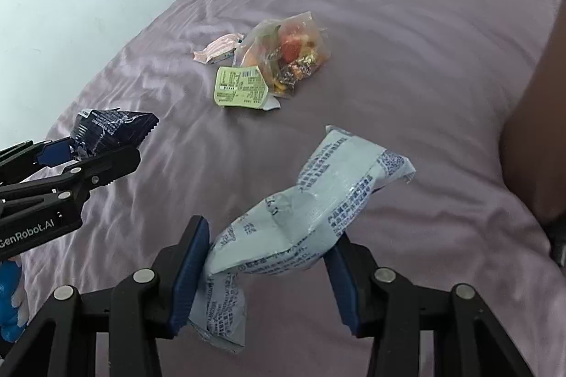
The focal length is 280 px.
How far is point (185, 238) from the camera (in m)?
0.098
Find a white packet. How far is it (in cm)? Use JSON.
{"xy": [290, 229], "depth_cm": 9.1}
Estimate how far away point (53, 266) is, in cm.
22.3
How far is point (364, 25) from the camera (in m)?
0.299
